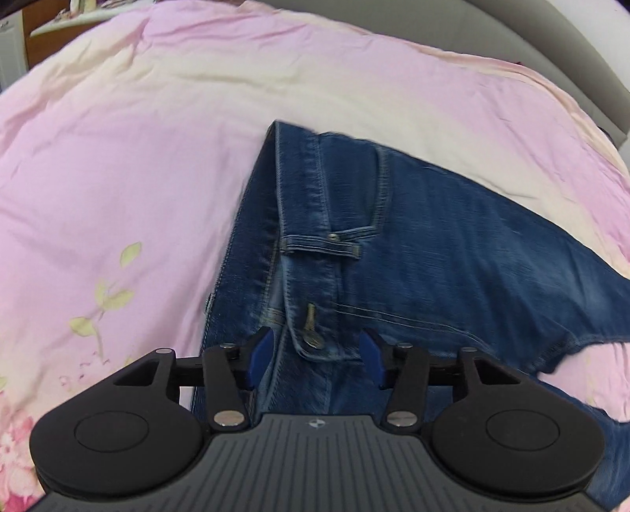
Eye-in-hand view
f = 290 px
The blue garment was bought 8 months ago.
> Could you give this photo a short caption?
Gripper reaching for folded jeans
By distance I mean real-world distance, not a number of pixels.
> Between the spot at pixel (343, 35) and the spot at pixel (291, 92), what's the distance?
0.284 metres.
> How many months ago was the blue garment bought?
It was bought 8 months ago.
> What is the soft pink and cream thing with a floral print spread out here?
A bed sheet or cover
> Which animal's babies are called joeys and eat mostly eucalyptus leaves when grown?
The koala
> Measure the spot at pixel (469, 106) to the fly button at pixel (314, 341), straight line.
0.465 metres.
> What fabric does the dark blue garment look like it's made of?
Denim
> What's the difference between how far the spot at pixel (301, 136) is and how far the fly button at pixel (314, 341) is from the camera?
0.077 metres.
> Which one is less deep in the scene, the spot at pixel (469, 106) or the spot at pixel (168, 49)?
The spot at pixel (168, 49).
